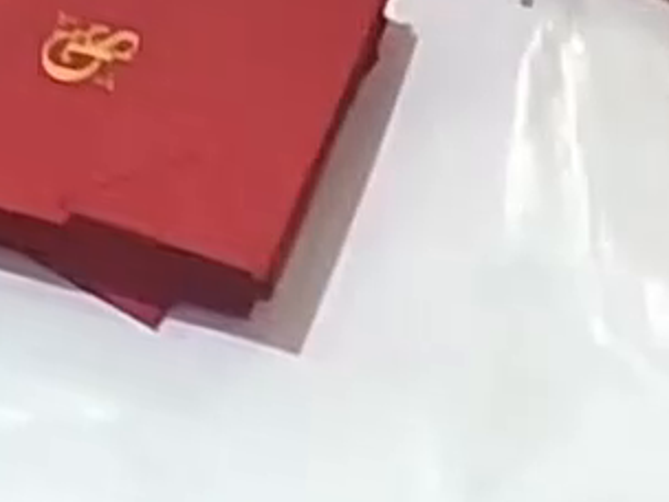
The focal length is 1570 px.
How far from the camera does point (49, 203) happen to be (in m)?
0.491

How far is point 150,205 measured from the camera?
0.488 m

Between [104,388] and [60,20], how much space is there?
13.1cm

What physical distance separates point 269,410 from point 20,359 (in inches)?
3.32

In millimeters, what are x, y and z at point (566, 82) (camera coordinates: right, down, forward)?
(83, -60, 572)

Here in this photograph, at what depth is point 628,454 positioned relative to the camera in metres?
0.495

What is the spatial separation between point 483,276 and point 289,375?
75 millimetres

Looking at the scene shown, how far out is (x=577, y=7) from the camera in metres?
0.591

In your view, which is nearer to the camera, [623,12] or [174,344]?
[174,344]

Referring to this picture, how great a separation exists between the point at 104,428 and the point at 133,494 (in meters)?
0.025

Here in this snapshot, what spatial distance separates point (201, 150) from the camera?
501mm

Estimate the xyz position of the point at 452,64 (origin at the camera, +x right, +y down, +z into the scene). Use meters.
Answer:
(0.042, -0.067, 0.577)

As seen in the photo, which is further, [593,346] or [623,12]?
[623,12]

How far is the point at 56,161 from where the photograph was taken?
50.1 centimetres

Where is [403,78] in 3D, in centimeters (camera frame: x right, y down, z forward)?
(2.5, -6.3, 57.8)

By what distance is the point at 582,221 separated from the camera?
1.779ft

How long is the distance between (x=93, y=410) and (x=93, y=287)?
0.044 meters

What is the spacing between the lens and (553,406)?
503mm

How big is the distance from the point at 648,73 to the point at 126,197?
20.3cm

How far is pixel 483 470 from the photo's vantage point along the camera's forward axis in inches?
19.27
